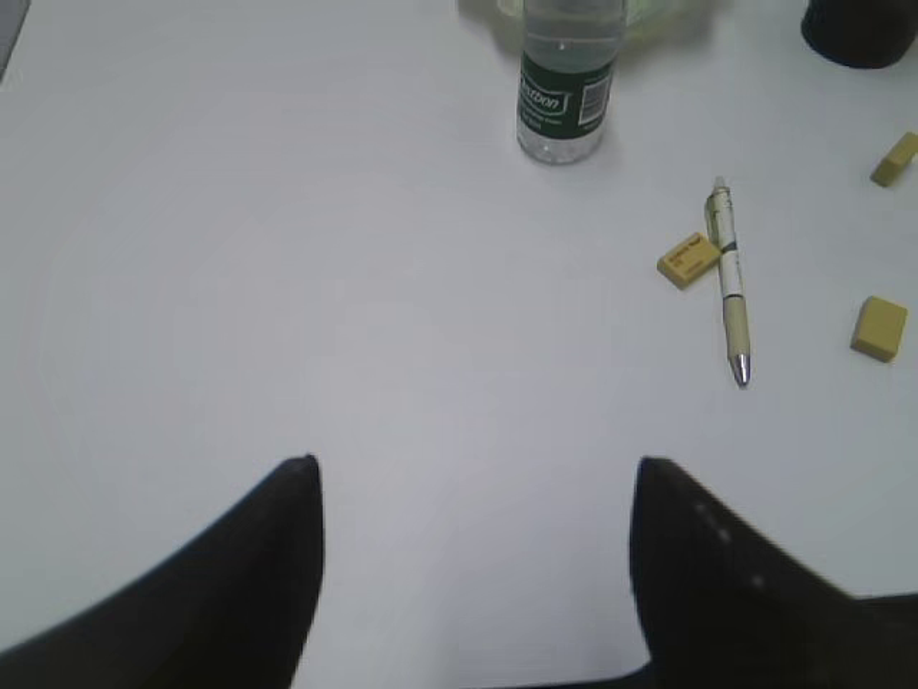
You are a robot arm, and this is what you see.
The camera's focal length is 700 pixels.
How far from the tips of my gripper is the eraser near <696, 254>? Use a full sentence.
The eraser near <696, 254> sits 338 mm from the gripper's fingertips.

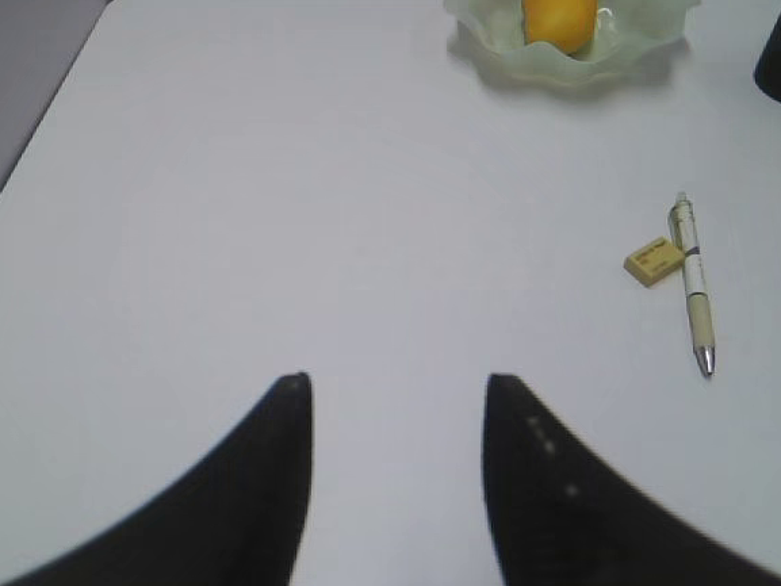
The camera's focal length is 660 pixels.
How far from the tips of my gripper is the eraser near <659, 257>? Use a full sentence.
The eraser near <659, 257> sits 356 mm from the gripper's fingertips.

